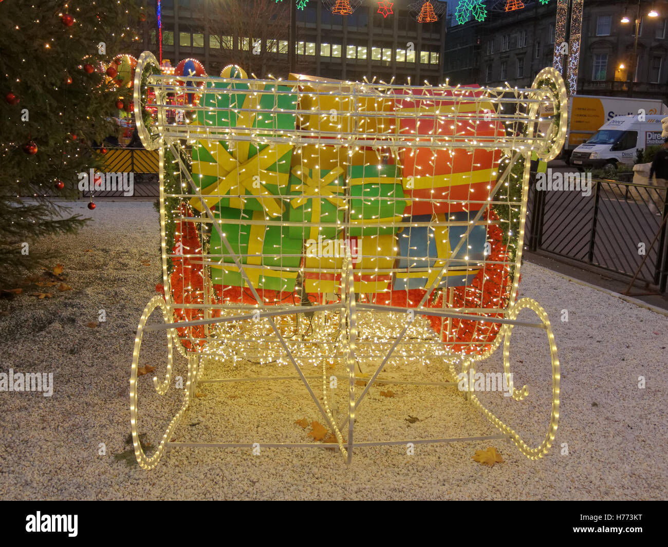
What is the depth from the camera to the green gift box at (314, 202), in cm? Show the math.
Edges: (315, 168), (315, 238)
Actual size across the view ≈ 36.5 cm
Apparent size = 238 - 168 = 70 px
Focal length ≈ 570 px
Distance = focal length × actual size / apparent size = 570 × 36.5 / 70 = 297.2 cm
